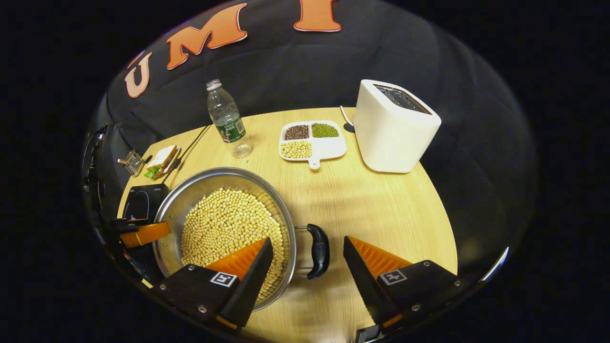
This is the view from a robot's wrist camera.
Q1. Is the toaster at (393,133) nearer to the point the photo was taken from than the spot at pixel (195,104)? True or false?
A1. True.

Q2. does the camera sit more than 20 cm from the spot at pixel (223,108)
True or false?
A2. True.

